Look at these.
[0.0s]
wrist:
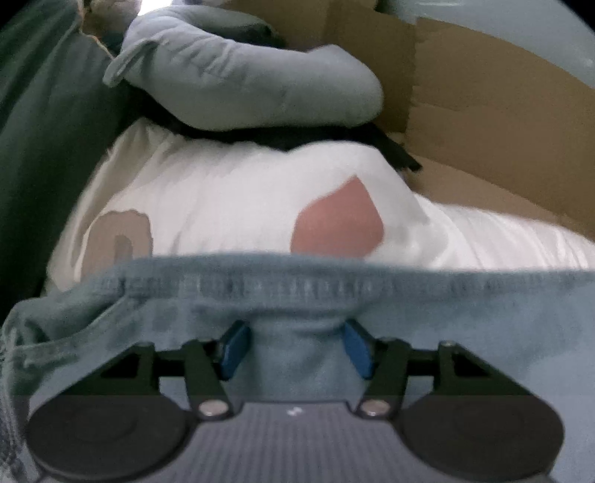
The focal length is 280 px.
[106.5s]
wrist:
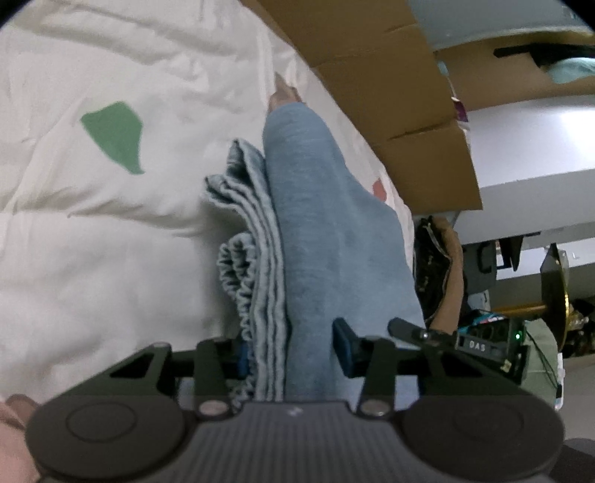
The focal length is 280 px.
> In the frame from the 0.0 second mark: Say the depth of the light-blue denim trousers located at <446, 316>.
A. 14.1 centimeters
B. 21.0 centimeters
A
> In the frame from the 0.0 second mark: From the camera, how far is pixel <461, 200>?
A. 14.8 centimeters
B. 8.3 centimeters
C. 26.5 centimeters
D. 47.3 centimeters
C
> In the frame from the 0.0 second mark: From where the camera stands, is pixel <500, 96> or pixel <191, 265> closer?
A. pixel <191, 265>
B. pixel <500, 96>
A
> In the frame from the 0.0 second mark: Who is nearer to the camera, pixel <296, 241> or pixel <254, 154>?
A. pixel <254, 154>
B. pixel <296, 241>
B
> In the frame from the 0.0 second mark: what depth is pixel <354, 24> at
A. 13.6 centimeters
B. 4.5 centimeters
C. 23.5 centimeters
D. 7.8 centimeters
C
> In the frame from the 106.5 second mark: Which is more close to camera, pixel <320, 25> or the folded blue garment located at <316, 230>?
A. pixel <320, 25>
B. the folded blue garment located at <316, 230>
B
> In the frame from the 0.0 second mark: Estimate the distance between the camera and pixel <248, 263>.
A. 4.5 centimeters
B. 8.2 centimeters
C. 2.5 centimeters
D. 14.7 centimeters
D
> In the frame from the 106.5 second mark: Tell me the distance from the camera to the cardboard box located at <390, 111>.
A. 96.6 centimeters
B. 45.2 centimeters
B
